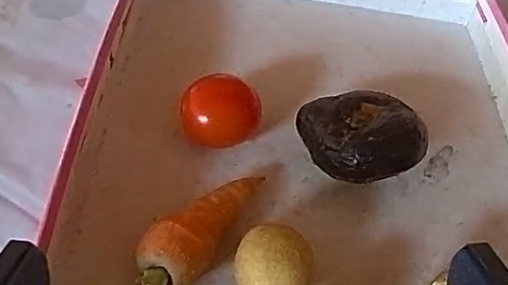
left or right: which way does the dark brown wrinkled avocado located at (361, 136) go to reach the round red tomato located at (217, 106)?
left

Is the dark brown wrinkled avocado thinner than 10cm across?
yes

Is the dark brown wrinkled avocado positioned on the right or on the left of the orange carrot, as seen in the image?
right

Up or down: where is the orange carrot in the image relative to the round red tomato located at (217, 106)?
down

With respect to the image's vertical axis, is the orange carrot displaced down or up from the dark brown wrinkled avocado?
down

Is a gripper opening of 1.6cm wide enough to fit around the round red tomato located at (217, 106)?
no

